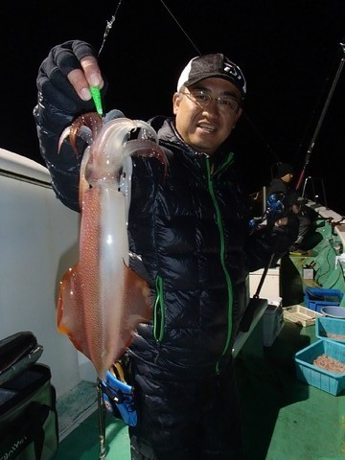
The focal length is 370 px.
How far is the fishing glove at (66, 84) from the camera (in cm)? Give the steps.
Opposite edges: (73, 40), (73, 113)
True size ≈ 10.8 cm
Size in the image = 113 - 40 = 73 px
Distance = focal length * true size / size in the image = 370 * 10.8 / 73 = 54.7 cm
